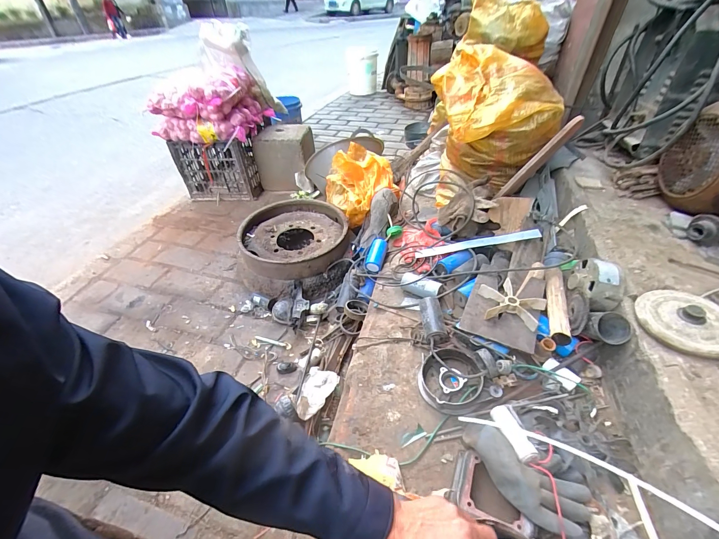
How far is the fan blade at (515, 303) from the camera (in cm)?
70.0
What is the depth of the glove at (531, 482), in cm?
47.7
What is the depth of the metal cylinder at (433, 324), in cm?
73.7
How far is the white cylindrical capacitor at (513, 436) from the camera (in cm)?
54.5
